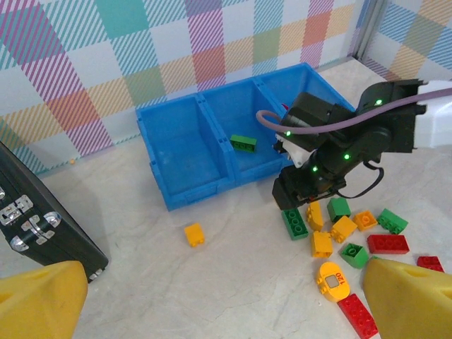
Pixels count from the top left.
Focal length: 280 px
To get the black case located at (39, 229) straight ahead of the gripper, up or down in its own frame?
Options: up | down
down
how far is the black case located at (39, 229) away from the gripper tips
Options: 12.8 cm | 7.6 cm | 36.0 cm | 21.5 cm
36.0 cm
